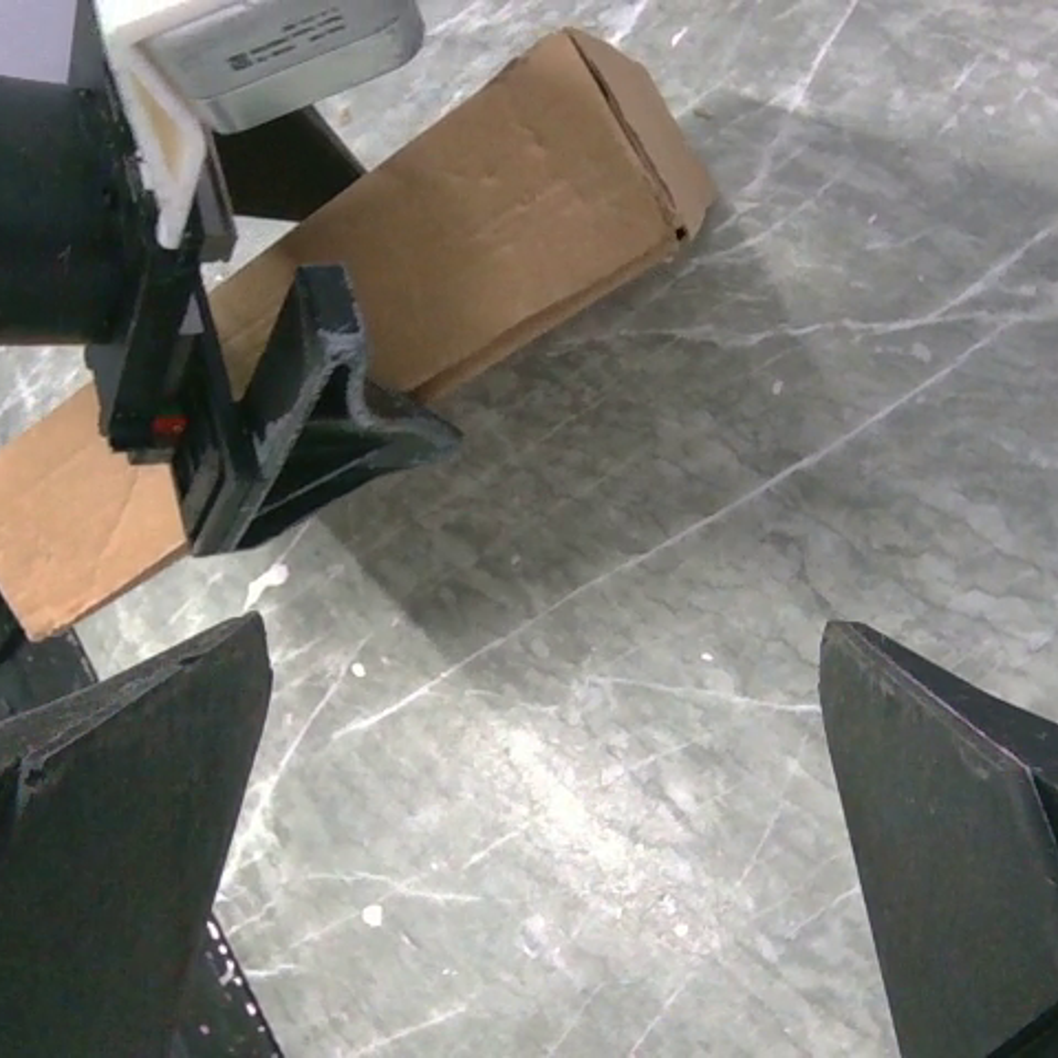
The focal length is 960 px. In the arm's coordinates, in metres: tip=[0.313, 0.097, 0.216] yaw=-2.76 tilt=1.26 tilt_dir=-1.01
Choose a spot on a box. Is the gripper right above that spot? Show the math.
Box: pixel (547, 192)
Spot straight below the gripper: (871, 762)
Error right in the image ≈ -0.029 m
Error up in the image ≈ 0.129 m
Image right, in the arm's axes = (cos(yaw), sin(yaw)) = (cos(-2.76), sin(-2.76)) = (-0.928, -0.372)
Image up, in the arm's axes = (-sin(yaw), cos(yaw)) = (0.372, -0.928)
Move = error right · image right + error up · image up = -0.029 · (-0.928, -0.372) + 0.129 · (0.372, -0.928) = (0.075, -0.109) m
Target = tip + move = (0.313, 0.097) + (0.075, -0.109) = (0.388, -0.012) m
Distance to move = √(0.075² + (-0.109)²) = 0.132 m
Lined up (within 0.02 m)? 0.132 ≥ 0.02, so no
